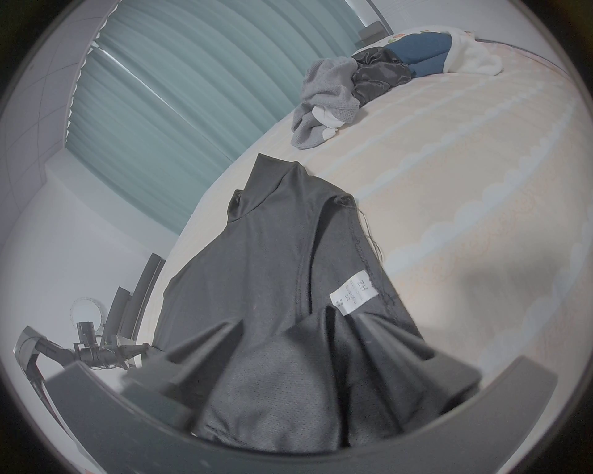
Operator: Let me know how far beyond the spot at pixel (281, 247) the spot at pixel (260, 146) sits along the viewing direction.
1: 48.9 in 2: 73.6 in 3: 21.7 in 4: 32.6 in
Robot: 3
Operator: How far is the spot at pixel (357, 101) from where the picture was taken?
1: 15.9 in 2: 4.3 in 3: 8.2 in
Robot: 3
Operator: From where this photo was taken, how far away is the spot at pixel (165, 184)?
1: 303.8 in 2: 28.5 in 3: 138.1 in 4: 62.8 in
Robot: 4
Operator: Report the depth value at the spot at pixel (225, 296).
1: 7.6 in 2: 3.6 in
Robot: 1
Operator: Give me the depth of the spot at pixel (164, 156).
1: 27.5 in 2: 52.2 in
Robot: 2
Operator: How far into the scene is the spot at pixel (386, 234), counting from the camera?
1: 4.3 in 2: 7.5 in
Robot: 1
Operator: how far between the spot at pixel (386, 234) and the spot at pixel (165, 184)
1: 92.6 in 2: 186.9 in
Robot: 1
